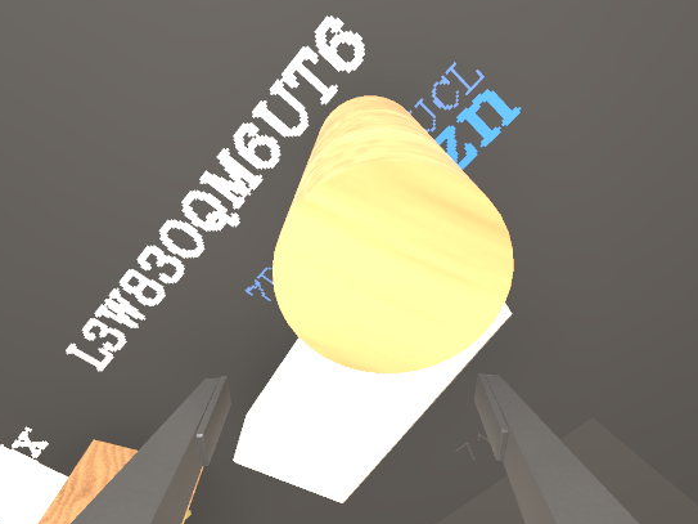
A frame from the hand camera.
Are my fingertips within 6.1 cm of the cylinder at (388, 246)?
no
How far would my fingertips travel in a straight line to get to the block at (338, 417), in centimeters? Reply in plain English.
The block at (338, 417) lies roughly 1.1 cm from the fingertips.
